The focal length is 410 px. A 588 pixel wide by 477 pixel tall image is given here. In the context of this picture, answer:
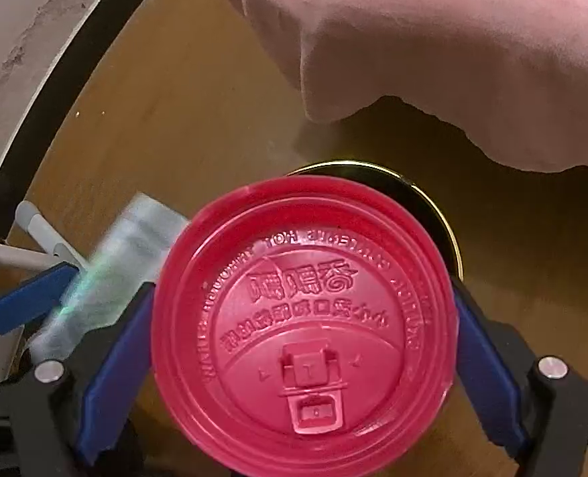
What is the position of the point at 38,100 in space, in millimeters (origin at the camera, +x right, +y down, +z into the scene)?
(-566, -282, 741)

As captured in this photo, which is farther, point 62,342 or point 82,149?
point 82,149

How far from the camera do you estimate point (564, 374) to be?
0.072 meters

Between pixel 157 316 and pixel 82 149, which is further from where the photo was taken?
pixel 82 149

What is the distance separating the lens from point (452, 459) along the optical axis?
1.755ft

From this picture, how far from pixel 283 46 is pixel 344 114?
10.1 centimetres

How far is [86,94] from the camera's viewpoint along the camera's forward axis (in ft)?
2.670

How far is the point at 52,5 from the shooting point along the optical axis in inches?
25.44

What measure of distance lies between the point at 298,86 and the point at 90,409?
1.529 ft

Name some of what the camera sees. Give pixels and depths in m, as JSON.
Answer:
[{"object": "red plastic cup lid", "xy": [302, 329], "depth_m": 0.106}]

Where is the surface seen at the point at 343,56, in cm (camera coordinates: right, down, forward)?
(4.2, -15.4, 32.5)

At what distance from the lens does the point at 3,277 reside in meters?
0.800

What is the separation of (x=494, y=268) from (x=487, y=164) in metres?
0.161

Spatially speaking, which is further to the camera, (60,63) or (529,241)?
(60,63)

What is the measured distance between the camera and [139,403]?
0.681 meters

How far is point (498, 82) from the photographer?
26.2cm

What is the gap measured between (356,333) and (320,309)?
11mm

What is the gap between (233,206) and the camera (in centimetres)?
11.6
